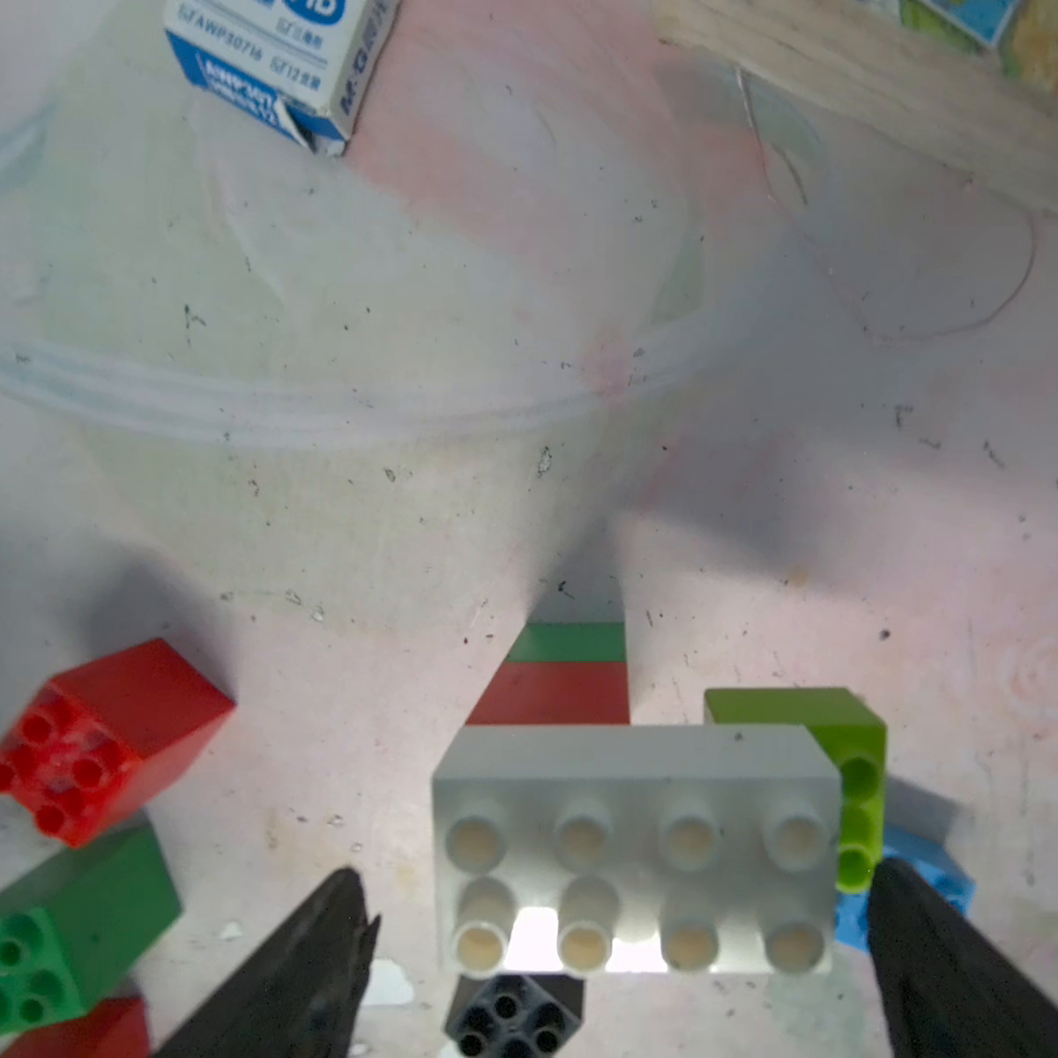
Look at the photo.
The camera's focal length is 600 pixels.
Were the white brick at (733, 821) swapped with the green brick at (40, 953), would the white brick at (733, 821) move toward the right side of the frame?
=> No.
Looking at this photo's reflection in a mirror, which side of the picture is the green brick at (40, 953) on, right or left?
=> Right.
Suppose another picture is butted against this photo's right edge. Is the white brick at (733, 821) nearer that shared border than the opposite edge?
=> Yes.
